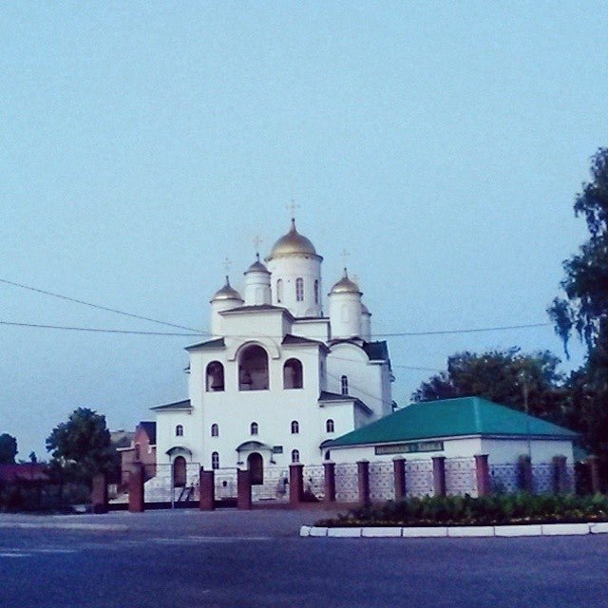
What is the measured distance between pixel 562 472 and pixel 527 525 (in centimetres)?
1847

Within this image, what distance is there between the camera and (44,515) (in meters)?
33.4

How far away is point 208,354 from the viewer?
168ft

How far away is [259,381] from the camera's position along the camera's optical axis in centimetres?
5291

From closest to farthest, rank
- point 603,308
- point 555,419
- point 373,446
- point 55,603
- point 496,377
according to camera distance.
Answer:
point 55,603 < point 603,308 < point 373,446 < point 555,419 < point 496,377

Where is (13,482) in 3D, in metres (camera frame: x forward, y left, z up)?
(42.62, 12.78, -7.84)

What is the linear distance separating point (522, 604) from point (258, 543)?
370 inches

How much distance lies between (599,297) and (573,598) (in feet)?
79.9

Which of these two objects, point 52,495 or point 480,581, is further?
point 52,495

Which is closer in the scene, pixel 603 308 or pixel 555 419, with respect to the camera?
pixel 603 308

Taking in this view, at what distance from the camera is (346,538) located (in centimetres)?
1778

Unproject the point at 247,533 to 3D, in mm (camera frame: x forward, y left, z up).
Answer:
(21969, 1282, -5205)

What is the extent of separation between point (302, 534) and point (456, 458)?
14.4 metres

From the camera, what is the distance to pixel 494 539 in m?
16.4

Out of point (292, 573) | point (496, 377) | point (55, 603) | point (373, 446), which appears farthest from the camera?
point (496, 377)

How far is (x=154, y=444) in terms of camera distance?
229ft

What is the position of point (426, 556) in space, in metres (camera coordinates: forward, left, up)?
(12.79, -1.61, -3.33)

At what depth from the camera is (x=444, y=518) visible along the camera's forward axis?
18.2m

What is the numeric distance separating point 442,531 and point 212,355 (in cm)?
3465

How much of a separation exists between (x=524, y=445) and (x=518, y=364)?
21.0 m

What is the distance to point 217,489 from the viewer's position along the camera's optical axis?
4597 cm

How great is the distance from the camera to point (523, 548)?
548 inches

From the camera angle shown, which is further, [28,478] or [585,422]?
[28,478]
